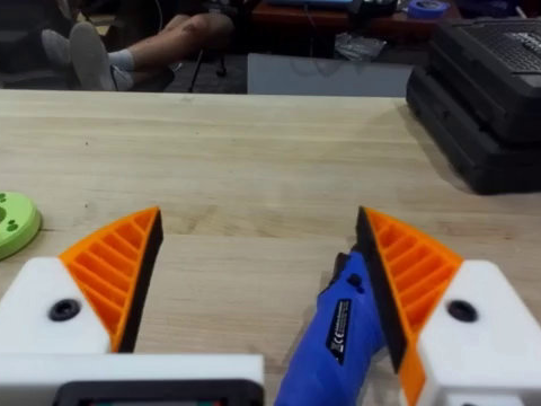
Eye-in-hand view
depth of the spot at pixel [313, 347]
The estimated depth of the spot at pixel [313, 347] from the camera is 27.3 centimetres.
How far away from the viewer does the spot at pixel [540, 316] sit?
The depth of the spot at pixel [540, 316] is 34.4 centimetres.
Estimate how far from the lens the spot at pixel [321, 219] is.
In camera coordinates, the spot at pixel [321, 219] has a depth of 42.6 centimetres.
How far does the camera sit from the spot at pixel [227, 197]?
The spot at pixel [227, 197] lies at roughly 44.8 centimetres from the camera.
